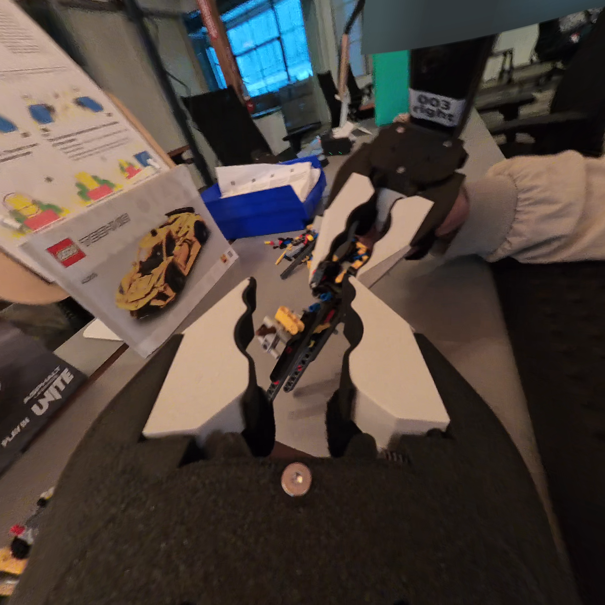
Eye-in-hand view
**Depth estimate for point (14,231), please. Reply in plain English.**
Point (14,231) has a depth from the camera of 29.9cm.

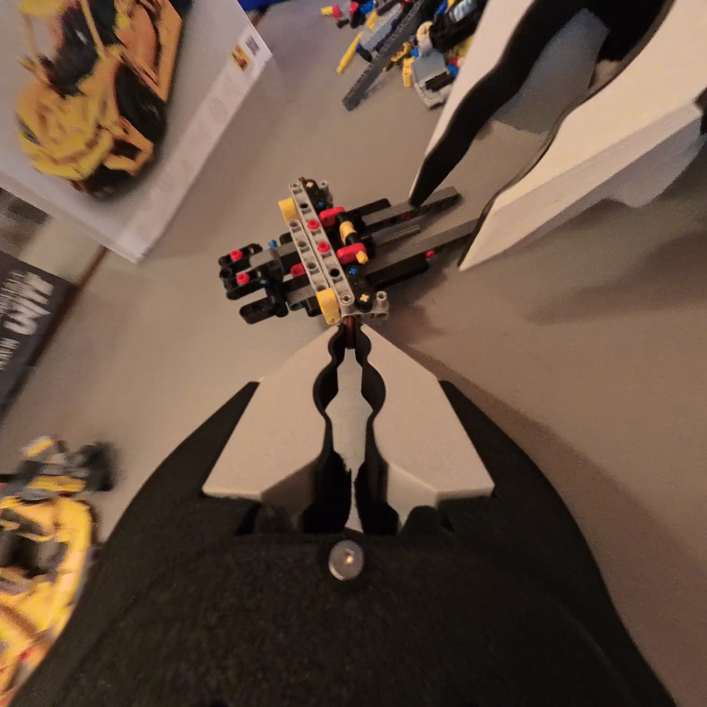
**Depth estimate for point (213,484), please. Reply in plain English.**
Point (213,484) has a depth from the camera of 6.5cm.

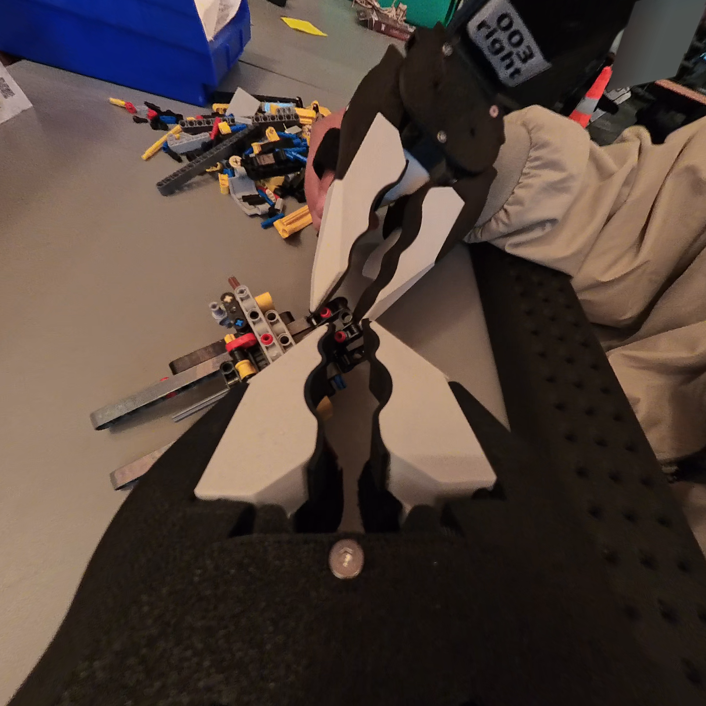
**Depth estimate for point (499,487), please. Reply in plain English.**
Point (499,487) has a depth from the camera of 6.5cm.

